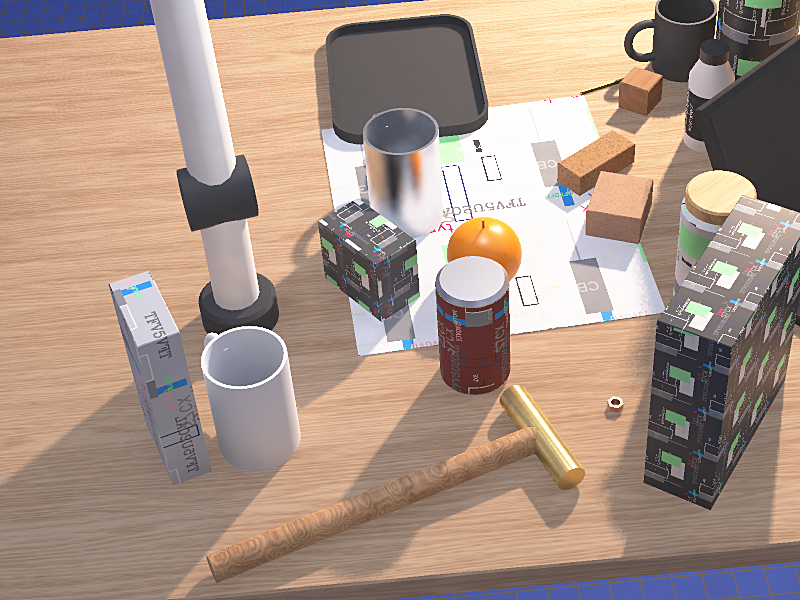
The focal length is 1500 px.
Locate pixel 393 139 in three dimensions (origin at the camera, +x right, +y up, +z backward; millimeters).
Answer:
(-7, 167, -1561)

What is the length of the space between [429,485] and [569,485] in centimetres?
12.3

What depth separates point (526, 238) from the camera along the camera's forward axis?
155.0cm

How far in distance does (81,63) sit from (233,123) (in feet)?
0.782

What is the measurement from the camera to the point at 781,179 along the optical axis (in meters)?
1.457

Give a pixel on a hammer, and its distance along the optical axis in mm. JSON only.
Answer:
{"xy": [413, 488], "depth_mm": 1297}

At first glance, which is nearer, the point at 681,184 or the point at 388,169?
the point at 388,169

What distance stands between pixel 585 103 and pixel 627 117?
53 millimetres

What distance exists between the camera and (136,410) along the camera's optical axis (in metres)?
1.413

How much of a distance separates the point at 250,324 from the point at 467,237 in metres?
0.226

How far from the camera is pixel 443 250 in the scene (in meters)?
1.545

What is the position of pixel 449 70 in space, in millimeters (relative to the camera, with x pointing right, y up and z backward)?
(58, 269, -1764)

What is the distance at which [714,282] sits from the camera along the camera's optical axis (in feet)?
3.940

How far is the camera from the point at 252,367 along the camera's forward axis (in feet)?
4.466

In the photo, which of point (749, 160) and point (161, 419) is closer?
point (161, 419)

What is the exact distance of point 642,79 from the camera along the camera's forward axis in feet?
5.501

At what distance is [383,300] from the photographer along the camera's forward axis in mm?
1459

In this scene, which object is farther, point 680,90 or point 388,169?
point 680,90
